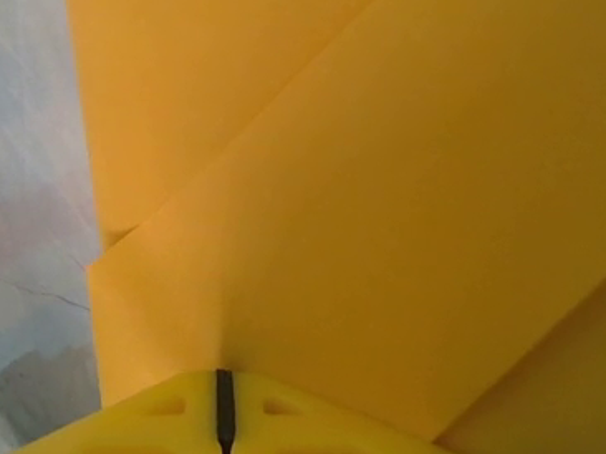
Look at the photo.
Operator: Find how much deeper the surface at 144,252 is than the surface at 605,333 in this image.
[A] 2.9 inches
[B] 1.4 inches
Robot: [B] 1.4 inches
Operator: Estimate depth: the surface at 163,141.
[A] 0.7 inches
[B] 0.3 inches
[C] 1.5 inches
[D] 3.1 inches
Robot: [D] 3.1 inches
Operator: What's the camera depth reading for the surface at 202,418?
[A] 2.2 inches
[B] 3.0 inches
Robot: [B] 3.0 inches
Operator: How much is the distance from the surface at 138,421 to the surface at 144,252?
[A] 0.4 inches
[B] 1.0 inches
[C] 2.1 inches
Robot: [B] 1.0 inches
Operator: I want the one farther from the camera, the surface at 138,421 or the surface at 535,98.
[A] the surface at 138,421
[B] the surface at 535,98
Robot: [A] the surface at 138,421
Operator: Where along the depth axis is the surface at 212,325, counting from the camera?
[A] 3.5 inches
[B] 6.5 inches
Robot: [A] 3.5 inches
